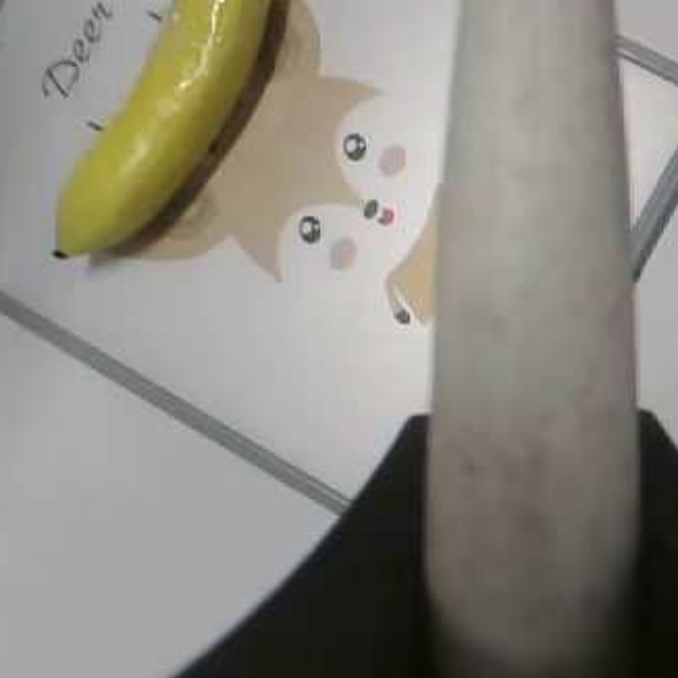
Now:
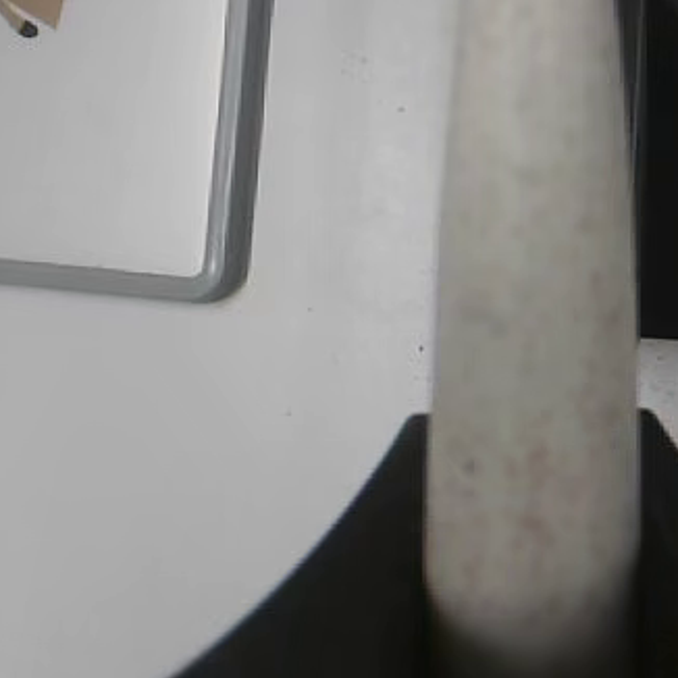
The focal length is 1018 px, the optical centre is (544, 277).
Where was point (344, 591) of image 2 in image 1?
on the gripper
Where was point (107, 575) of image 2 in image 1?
out of view
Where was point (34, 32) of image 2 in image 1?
[406, 320]
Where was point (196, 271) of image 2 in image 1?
hidden
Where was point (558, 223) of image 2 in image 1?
moved
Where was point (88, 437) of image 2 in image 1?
hidden
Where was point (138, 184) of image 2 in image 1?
hidden
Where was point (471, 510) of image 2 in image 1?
moved
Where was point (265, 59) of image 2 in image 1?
hidden
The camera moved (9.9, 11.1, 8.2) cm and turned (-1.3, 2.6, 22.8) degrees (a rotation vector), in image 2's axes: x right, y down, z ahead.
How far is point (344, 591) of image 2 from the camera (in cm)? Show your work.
Match in image 1: it moves with the camera, so can't triangulate
Depth by eye ≈ 8.1 cm
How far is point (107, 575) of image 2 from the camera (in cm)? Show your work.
Match in image 1: out of view, so can't triangulate
Depth by eye ≈ 33.4 cm
